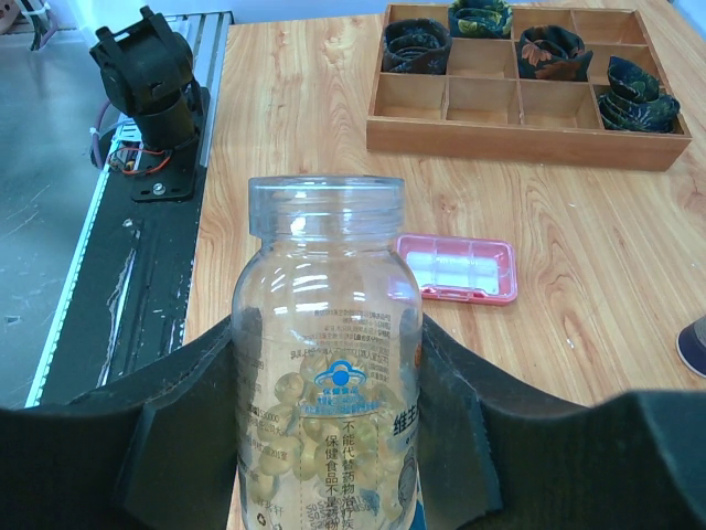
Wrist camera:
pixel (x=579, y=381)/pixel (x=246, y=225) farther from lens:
pixel (x=246, y=225)
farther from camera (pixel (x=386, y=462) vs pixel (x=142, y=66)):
pixel (x=142, y=66)
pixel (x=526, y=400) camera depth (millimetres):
72
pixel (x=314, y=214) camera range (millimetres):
91
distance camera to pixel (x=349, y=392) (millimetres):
92
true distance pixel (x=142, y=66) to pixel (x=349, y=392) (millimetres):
436
